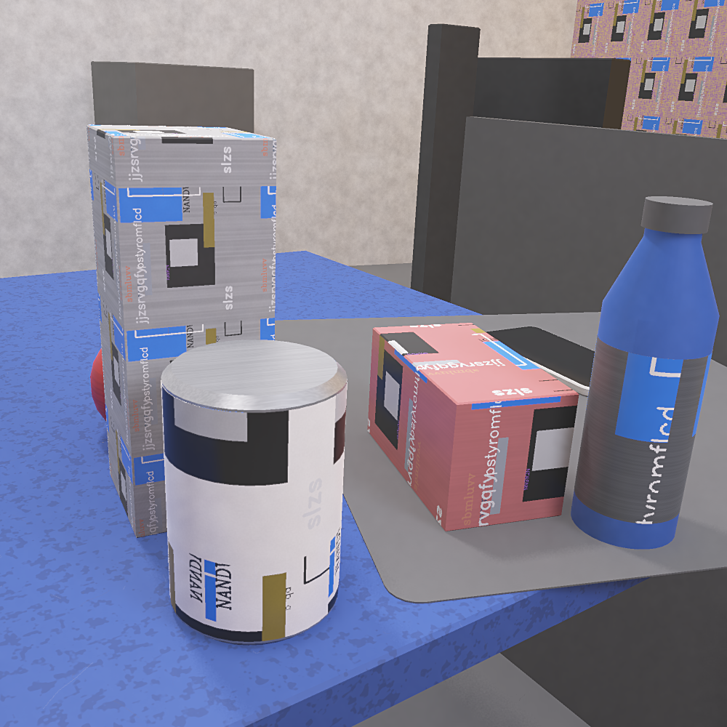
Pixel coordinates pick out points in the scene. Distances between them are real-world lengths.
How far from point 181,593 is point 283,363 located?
4.06 inches

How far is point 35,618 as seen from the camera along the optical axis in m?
0.334

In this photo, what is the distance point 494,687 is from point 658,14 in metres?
3.341

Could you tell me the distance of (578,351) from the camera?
684 mm

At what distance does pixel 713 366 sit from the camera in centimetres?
68.8

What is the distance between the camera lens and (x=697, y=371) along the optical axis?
376mm

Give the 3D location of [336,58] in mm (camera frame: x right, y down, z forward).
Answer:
(-127, -1422, 3693)

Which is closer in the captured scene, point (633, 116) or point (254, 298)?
point (254, 298)

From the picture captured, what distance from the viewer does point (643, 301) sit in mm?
370

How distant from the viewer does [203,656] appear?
0.316 m

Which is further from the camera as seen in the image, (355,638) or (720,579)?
(720,579)

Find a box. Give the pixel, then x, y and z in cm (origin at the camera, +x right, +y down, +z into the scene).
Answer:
[470, 424], at (5.3, 3.0, 39.4)

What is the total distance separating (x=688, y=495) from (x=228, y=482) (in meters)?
0.294

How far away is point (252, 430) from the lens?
11.32 inches

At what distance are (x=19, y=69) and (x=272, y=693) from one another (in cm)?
346.7

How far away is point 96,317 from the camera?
2.442 ft

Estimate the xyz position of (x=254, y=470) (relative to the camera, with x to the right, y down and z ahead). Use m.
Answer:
(-0.040, 0.039, 0.293)

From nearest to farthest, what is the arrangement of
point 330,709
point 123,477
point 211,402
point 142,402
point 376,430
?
point 211,402, point 330,709, point 142,402, point 123,477, point 376,430
